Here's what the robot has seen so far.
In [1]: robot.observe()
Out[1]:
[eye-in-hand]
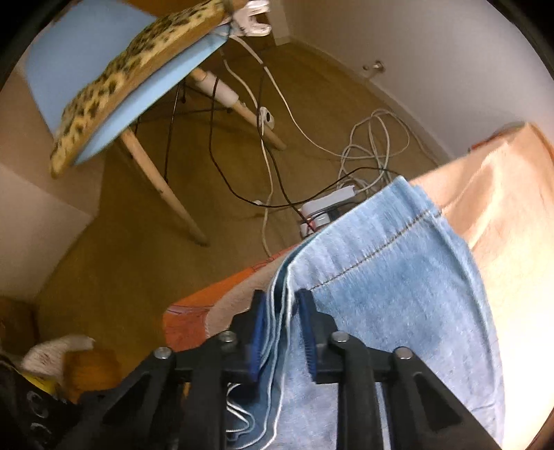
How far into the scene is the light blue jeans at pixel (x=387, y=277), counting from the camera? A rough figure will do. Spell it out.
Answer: eleven centimetres
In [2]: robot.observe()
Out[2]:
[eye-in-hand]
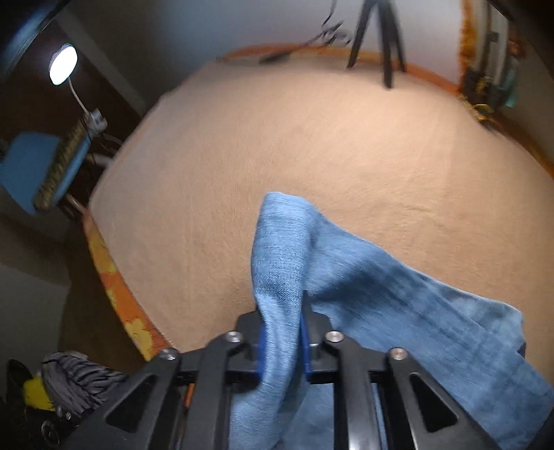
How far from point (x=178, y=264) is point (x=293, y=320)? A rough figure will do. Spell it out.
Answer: eighteen centimetres
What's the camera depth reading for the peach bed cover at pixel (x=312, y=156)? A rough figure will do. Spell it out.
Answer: twenty-two centimetres
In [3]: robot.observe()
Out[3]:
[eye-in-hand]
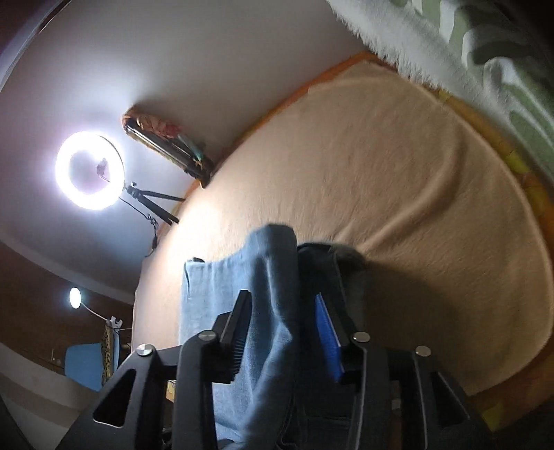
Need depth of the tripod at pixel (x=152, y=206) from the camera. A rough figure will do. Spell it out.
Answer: fifty-eight centimetres
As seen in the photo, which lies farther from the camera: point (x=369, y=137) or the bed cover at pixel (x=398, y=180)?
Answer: point (x=369, y=137)
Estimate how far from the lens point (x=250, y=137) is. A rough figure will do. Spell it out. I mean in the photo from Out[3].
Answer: forty-six centimetres
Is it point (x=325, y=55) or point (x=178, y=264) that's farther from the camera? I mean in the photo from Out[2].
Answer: point (x=325, y=55)
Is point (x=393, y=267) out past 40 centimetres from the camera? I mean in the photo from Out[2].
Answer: nope
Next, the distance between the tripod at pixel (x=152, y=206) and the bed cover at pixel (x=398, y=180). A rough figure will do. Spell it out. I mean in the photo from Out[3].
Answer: sixty-six centimetres
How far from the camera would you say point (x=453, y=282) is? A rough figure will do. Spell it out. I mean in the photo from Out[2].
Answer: fourteen centimetres
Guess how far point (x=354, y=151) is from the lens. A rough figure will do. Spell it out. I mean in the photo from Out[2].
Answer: twenty-one centimetres
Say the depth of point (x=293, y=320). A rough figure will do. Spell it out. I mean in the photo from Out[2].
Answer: ten centimetres
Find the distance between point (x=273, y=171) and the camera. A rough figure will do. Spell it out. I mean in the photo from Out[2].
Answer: twenty-three centimetres
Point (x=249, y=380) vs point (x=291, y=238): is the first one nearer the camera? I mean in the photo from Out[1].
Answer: yep
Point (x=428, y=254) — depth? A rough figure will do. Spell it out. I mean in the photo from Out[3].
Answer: thirteen centimetres
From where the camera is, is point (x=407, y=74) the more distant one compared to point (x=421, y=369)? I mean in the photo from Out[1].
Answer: yep
